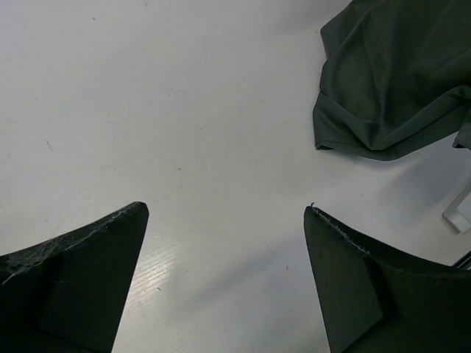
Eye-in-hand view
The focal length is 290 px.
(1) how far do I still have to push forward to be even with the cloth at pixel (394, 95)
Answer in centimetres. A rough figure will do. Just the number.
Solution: 22
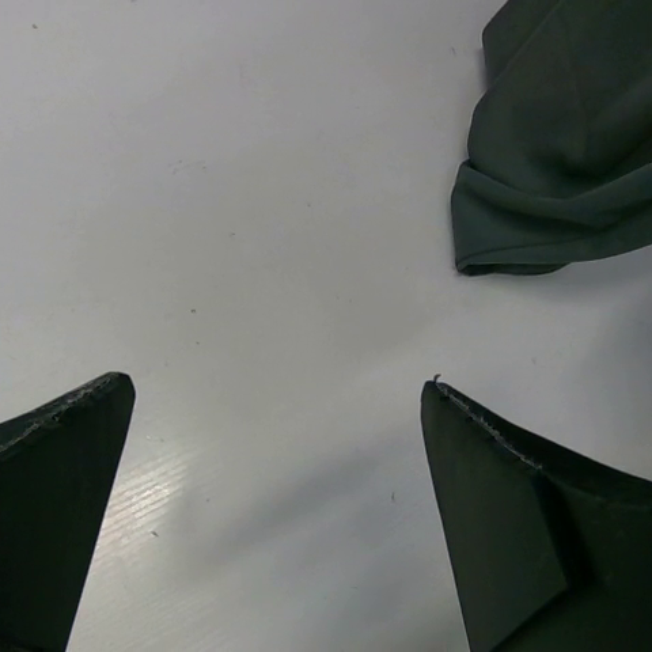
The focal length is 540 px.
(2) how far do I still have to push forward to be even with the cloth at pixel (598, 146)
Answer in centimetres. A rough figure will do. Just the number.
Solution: 21
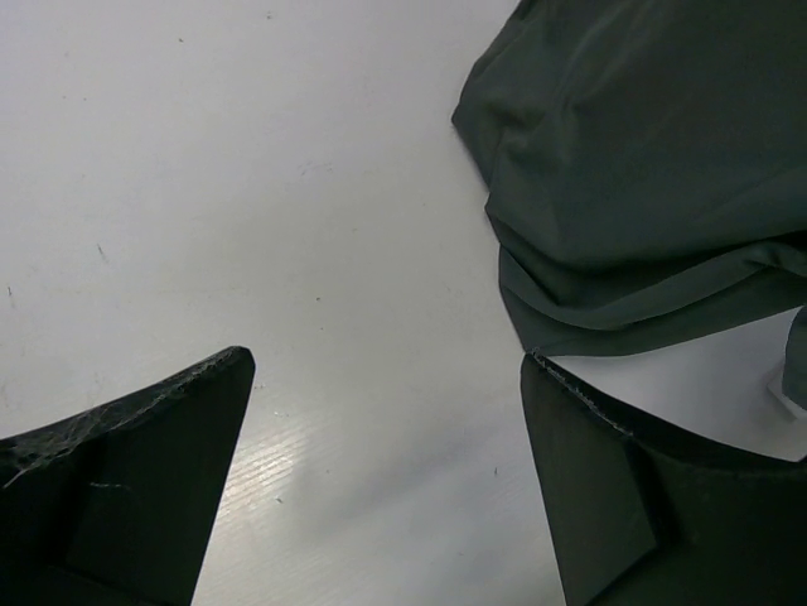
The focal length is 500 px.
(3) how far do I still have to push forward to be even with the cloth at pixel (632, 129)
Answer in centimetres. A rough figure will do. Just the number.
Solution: 18
